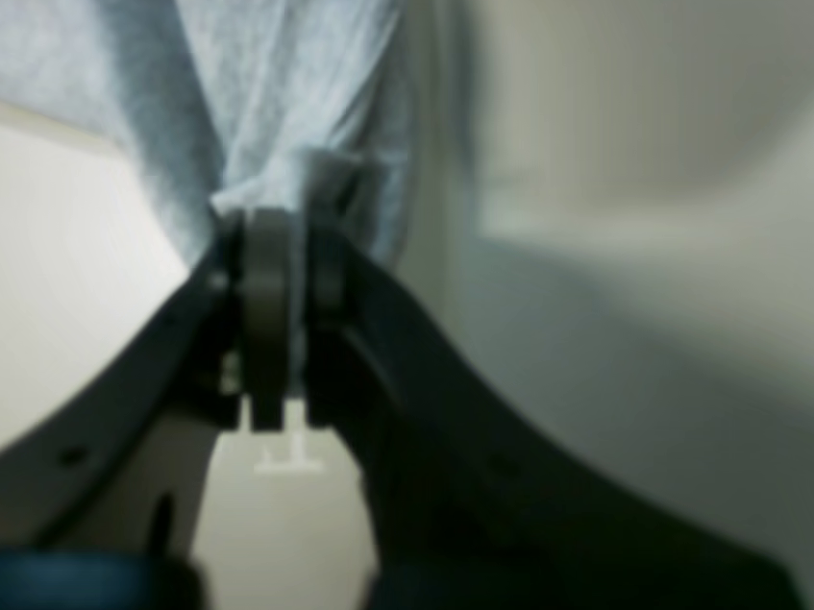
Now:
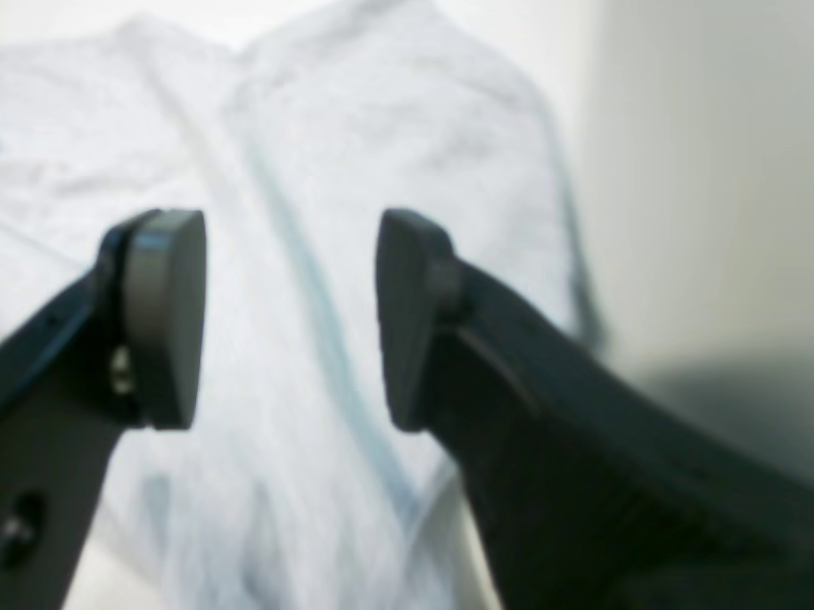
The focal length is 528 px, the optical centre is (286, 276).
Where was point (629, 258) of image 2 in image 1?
out of view
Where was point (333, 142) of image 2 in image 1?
out of view
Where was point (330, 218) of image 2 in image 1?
out of view
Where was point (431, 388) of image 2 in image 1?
on the gripper
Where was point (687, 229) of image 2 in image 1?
out of view
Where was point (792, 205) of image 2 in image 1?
out of view
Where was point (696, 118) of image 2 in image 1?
out of view
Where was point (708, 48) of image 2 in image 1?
out of view
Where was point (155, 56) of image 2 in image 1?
out of view
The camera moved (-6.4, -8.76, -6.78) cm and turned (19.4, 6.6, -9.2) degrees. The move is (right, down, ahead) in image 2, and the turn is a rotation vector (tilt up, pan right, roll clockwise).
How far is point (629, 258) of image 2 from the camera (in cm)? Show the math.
Match in image 1: out of view, so can't triangulate
Depth by eye ≈ 23.4 cm
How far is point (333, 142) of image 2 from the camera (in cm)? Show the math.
Match in image 1: out of view, so can't triangulate
Depth by eye ≈ 30.1 cm
